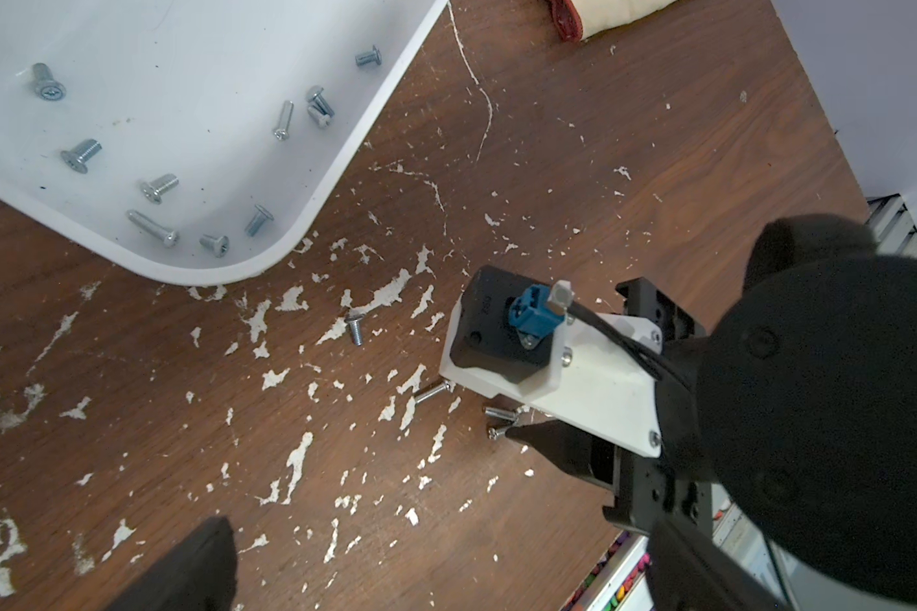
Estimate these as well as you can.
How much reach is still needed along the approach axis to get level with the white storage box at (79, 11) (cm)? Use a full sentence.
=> The approach-axis offset between the TCP and the white storage box at (79, 11) is 19.3 cm.
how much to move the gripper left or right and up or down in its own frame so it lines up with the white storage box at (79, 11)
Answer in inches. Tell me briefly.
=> Go 7.1 in left and 4.2 in up.
